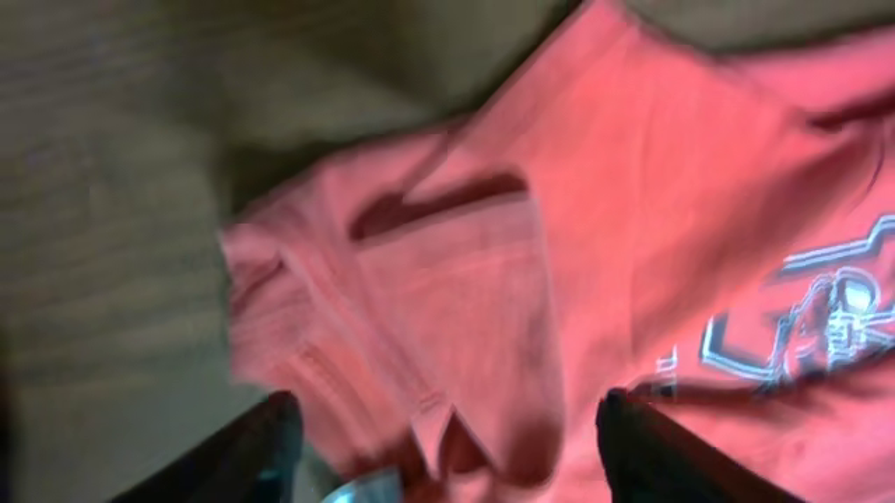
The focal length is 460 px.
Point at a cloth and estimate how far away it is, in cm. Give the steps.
Position in the image: (477, 273)
Opposite edges: (330, 462), (698, 56)
Apparent size = √((698 − 330)² + (462 − 56)²) = 548 px
True size ≈ 21.1 cm
Depth = focal length × true size ÷ apparent size = 460 × 21.1 ÷ 548 = 17.7 cm
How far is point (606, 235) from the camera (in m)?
0.177
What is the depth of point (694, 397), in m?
0.205
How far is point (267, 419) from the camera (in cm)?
8.0
